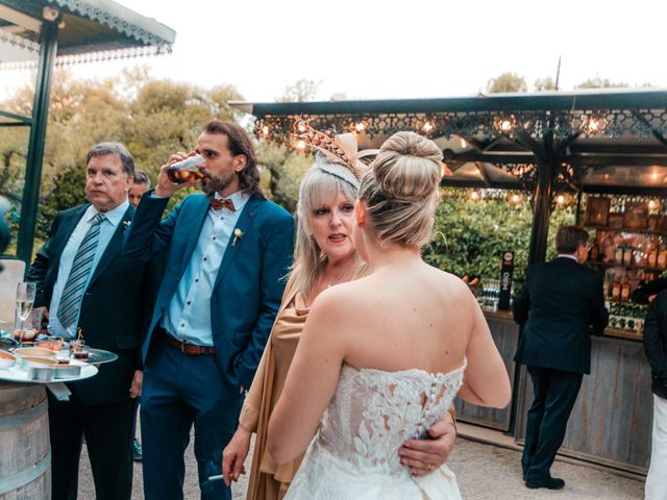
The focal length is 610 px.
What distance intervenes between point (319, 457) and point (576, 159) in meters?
6.86

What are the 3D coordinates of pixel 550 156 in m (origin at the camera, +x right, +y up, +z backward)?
(2.21, 0.95, -6.25)

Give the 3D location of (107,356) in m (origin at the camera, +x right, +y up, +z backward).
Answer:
(-0.94, -0.44, -2.54)

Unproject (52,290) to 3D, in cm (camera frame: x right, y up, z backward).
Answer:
(-138, -20, -303)

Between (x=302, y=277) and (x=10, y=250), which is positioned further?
(x=10, y=250)

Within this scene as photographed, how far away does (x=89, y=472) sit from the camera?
3982 millimetres

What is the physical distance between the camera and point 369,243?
147 centimetres

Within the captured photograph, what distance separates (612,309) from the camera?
7898 millimetres

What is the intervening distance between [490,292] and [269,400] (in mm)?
6198

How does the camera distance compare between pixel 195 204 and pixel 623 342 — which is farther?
pixel 623 342

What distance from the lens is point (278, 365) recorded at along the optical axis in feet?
6.16

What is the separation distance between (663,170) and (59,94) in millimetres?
18935

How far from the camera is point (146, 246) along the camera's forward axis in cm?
271

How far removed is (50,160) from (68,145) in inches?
61.7

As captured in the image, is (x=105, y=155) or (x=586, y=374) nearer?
(x=105, y=155)

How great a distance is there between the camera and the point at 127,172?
123 inches

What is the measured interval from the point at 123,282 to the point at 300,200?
1191mm

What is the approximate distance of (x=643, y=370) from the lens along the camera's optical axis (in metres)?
5.03

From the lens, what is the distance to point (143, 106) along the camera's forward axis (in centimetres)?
2058

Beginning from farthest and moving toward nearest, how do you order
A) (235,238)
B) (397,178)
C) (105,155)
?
(105,155) → (235,238) → (397,178)

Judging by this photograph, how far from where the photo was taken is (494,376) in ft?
5.20

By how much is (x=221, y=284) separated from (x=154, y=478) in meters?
0.83

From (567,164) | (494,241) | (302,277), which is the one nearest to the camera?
(302,277)
